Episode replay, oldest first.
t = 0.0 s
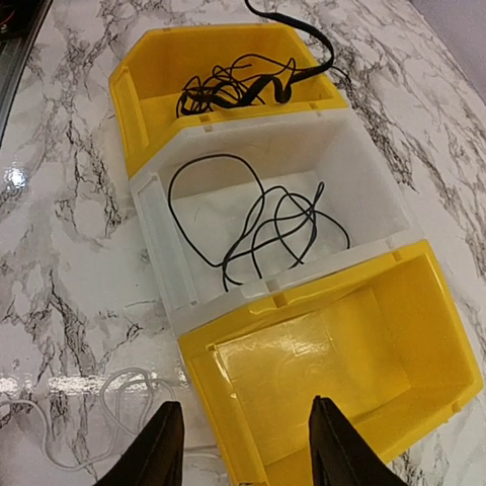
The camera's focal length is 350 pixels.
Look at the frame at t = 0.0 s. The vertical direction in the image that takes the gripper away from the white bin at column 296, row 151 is down.
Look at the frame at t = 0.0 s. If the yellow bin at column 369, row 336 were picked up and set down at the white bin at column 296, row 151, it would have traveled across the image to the left.
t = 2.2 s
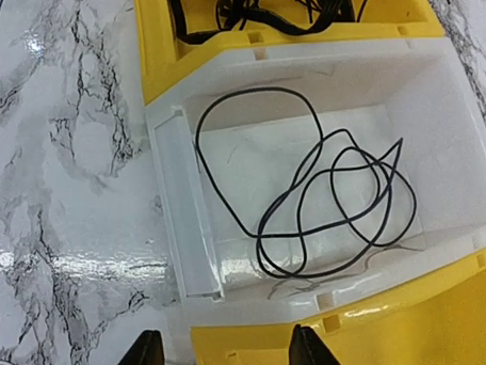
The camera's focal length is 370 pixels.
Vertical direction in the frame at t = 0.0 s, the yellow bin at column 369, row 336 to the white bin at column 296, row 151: up.
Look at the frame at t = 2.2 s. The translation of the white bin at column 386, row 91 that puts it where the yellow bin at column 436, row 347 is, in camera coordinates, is 4.2 centimeters right, 17.8 centimeters down and 1.9 centimeters back.
